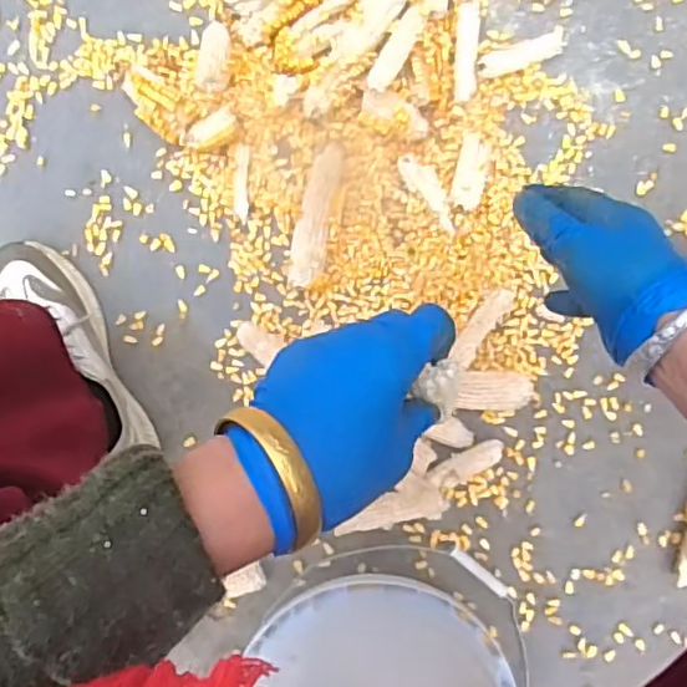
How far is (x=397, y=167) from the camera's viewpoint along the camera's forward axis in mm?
716

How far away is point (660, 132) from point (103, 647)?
713mm

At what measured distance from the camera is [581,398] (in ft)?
2.44

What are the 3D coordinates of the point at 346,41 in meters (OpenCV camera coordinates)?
(0.003, -0.292, 0.677)

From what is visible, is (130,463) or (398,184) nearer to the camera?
(130,463)

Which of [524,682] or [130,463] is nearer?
[130,463]

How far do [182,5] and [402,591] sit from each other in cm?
65.0

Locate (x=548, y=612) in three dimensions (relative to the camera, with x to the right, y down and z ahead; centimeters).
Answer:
(22.3, 29.4, 76.2)

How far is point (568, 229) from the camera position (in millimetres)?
375

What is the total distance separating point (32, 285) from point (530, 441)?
1.762ft

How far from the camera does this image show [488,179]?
0.71 metres

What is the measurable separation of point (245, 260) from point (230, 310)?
0.180 ft

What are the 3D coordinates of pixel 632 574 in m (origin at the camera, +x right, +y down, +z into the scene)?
(0.313, 0.250, 0.755)

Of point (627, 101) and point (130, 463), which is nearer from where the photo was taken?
point (130, 463)

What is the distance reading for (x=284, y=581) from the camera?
2.496 feet

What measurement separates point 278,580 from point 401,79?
541mm

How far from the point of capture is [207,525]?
265 mm

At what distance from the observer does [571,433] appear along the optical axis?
746 mm

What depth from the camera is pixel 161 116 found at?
2.301ft

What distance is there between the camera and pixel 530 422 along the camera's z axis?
2.445ft

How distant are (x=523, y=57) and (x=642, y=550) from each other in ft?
1.75
